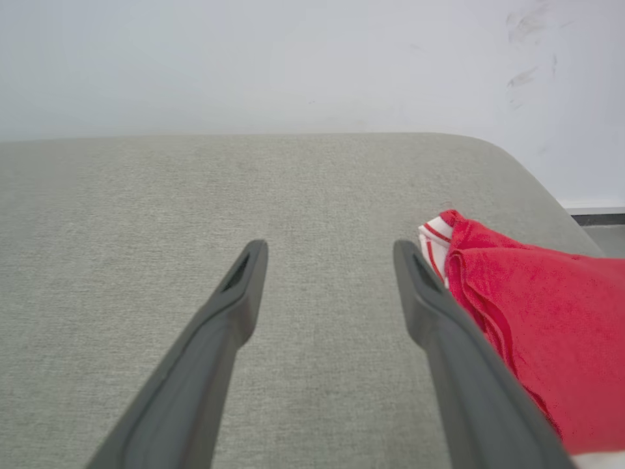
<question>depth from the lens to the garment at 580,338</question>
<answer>182 millimeters</answer>
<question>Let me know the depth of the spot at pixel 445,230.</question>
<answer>243 millimeters</answer>
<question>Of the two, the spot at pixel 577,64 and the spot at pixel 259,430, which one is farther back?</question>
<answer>the spot at pixel 577,64</answer>
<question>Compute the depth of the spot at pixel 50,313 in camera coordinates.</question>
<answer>221 millimeters</answer>
